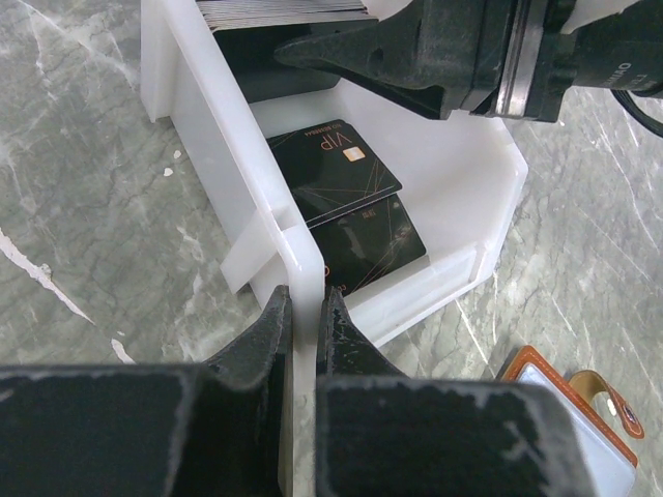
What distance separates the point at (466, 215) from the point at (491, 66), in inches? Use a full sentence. The distance from the point at (466, 215) to the point at (491, 66) is 3.1 inches.
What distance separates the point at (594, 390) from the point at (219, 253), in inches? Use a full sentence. The distance from the point at (594, 390) to the point at (219, 253) is 9.3 inches.
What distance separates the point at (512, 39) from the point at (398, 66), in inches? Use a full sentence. The distance from the point at (512, 39) to the point at (398, 66) is 1.5 inches.
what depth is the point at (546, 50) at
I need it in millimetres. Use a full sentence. Seen from the camera, the point at (546, 50) lies at a depth of 134 millimetres.
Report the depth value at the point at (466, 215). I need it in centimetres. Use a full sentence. The z-distance from the camera to the point at (466, 215) is 20.1 centimetres.
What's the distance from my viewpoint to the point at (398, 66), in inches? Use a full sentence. The estimated depth of the point at (398, 66) from the camera is 5.5 inches.
